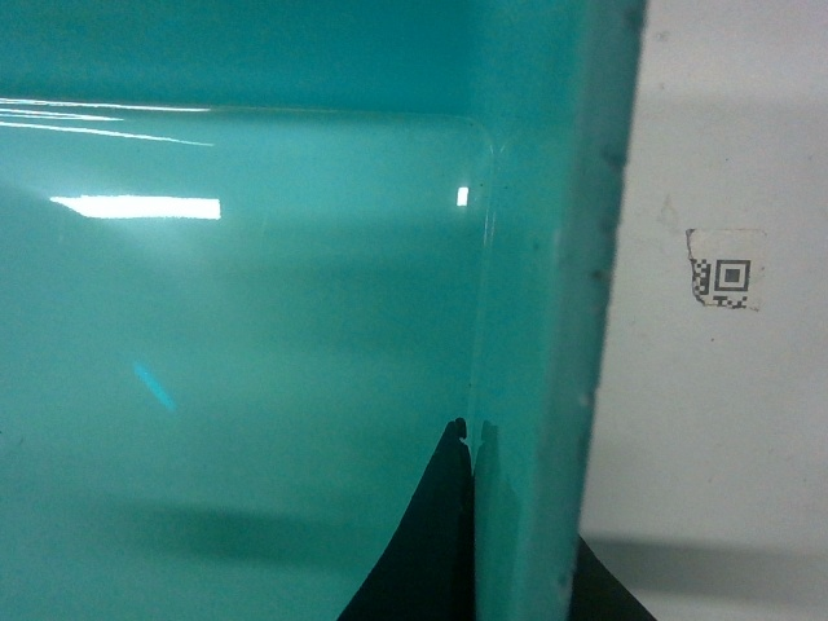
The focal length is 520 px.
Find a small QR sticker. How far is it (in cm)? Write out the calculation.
Pixel: (726, 258)
Endpoints: (726, 230), (726, 307)
Size in the image = 307 - 230 = 77 px
Physical size: about 1.9 cm
Distance from the camera = focal length * physical size / size in the image = 520 * 1.9 / 77 = 12.8 cm
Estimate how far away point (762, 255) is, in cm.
12.6
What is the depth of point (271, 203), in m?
0.133
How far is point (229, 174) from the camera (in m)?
0.133
